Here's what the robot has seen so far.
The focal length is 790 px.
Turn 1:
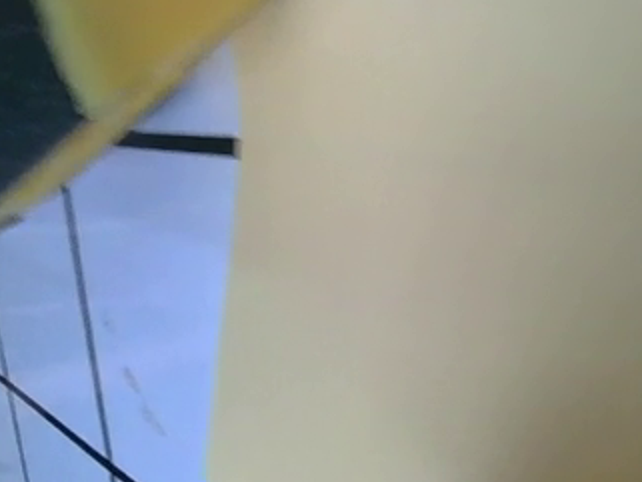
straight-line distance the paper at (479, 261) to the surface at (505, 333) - 10 mm
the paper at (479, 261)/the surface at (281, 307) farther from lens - The surface at (281, 307)
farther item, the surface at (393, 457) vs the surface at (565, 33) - The surface at (393, 457)
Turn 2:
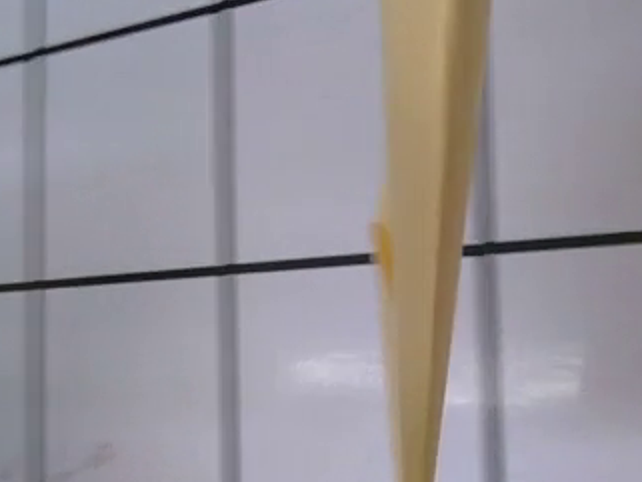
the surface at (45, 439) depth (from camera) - 335 mm
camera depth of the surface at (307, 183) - 280 mm
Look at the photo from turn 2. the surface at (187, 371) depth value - 300 mm
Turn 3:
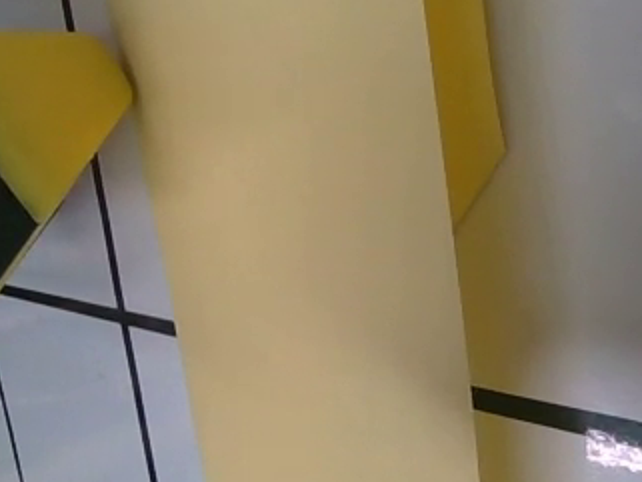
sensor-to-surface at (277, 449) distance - 165 mm
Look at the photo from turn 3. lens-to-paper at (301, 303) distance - 148 mm
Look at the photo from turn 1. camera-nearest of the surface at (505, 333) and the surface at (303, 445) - The surface at (505, 333)
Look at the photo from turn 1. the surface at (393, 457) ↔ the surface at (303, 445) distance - 27 mm
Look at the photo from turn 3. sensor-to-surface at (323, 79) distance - 132 mm
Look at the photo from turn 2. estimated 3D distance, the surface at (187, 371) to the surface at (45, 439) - 80 mm
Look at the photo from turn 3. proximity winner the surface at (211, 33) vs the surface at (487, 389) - The surface at (487, 389)
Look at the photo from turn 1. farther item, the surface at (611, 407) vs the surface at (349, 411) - The surface at (349, 411)
